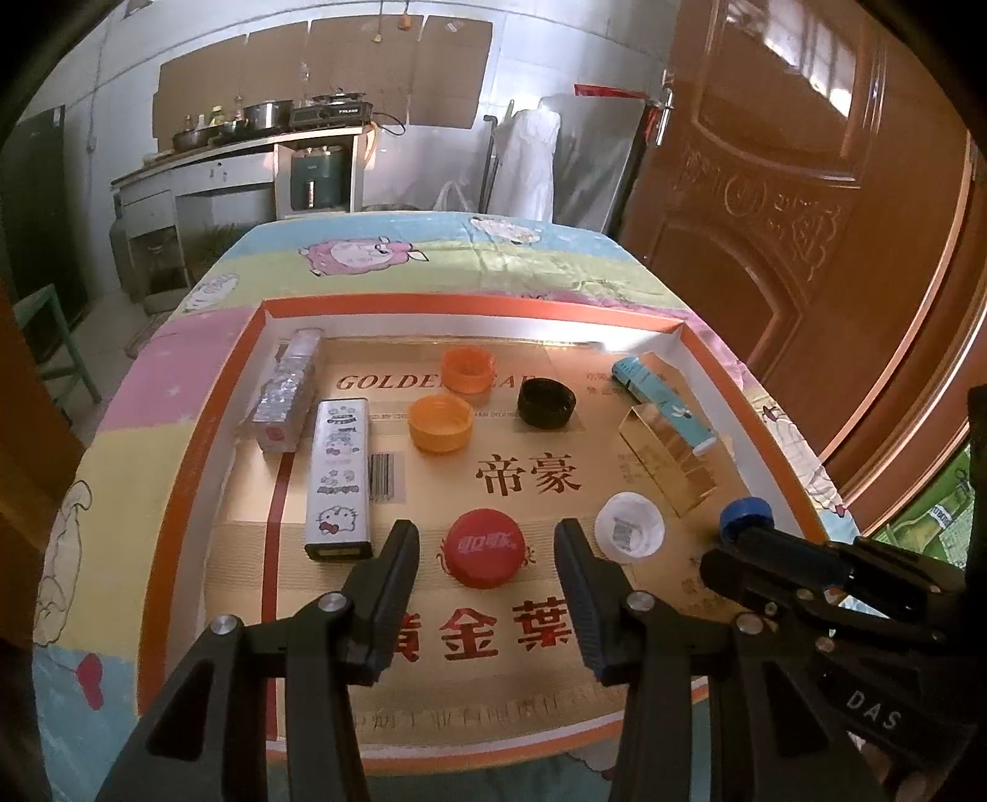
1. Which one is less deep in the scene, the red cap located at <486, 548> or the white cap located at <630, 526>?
the red cap
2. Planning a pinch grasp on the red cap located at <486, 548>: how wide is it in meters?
about 0.031 meters
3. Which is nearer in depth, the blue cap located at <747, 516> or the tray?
the tray
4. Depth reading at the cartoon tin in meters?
about 0.139 meters
